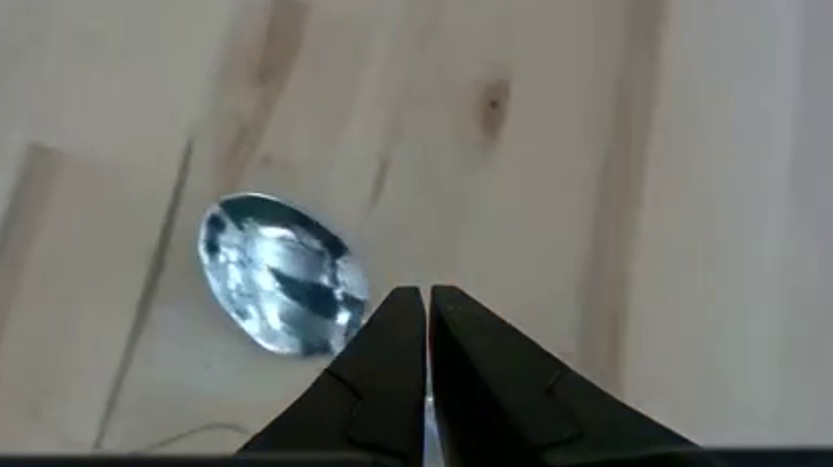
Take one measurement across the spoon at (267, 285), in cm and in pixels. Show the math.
Actual span: about 3.2 cm
Edge pixels: (234, 319), (325, 228)
Apparent span = sqrt((325 - 234)^2 + (319 - 228)^2) = 129 px
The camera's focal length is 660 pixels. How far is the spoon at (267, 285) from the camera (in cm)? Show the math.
Depth = focal length * actual span / apparent span = 660 * 3.2 / 129 = 16.4 cm
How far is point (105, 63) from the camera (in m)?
0.193
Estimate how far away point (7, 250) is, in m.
0.179
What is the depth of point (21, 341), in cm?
17.4
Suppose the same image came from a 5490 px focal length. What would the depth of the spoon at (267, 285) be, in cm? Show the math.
Depth = focal length * actual span / apparent span = 5490 * 3.2 / 129 = 136.2 cm
